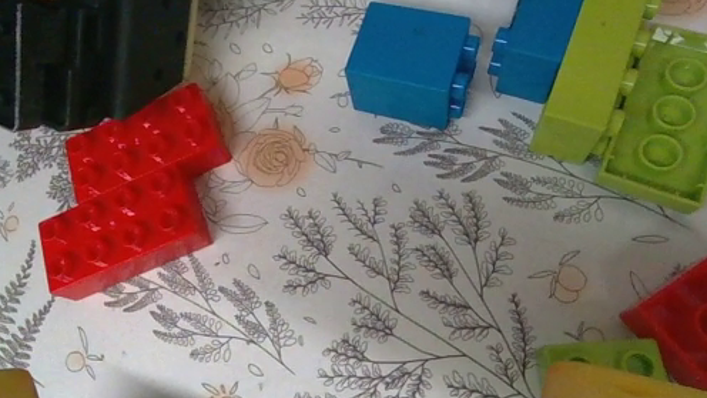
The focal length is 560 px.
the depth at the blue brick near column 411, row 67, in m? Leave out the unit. 0.199
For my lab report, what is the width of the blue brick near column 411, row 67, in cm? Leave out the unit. 4.4
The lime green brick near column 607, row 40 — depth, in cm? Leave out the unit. 18.5
